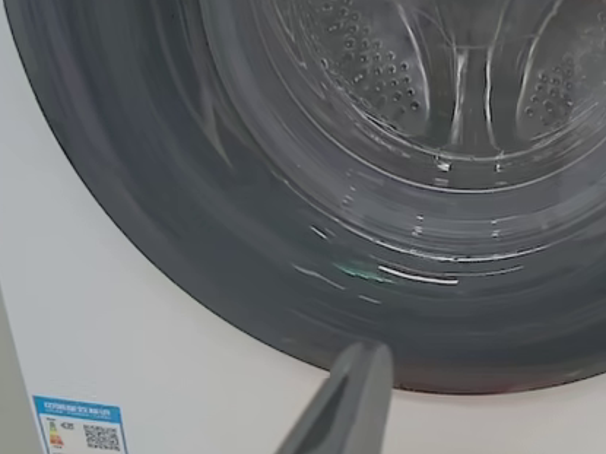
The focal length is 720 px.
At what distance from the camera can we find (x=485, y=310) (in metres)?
0.41

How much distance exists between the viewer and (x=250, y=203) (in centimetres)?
43.1

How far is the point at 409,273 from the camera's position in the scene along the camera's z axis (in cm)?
42.3

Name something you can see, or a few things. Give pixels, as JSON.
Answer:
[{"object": "perforated steel drum", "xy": [377, 54]}]

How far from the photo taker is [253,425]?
521 mm

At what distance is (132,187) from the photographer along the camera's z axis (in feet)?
1.40

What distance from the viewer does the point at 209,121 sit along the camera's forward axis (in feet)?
1.38

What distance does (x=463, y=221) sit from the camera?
1.383 feet
